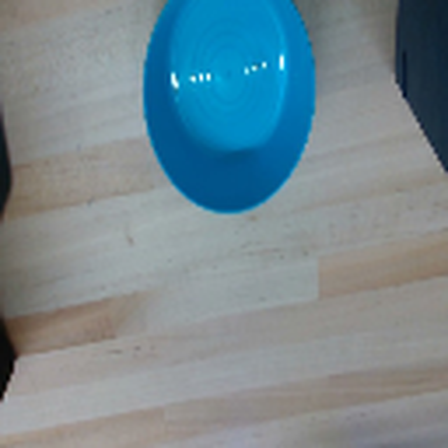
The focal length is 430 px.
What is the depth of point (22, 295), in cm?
40.3
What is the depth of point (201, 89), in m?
0.342
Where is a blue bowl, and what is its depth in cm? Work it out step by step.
Location: (232, 85)
Edges: (145, 106), (313, 106)
Apparent size = 313 - 145 = 168 px
Physical size ≈ 12.6 cm
Distance = focal length · physical size / apparent size = 430 · 12.6 / 168 = 32.2 cm
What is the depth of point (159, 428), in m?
0.456
